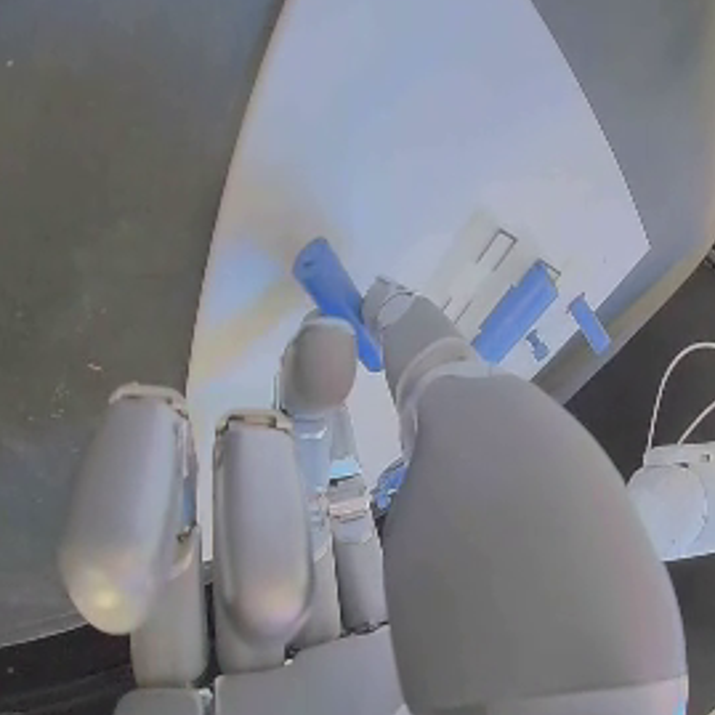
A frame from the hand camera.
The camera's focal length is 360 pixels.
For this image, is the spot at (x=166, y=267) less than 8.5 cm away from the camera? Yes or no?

No.

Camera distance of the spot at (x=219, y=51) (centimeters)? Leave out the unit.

8.0

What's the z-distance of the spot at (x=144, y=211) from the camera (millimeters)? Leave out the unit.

98

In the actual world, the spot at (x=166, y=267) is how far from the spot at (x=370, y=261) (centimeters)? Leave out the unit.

8.0

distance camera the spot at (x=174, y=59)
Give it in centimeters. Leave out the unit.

7.6

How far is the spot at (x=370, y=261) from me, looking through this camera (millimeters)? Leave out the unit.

149

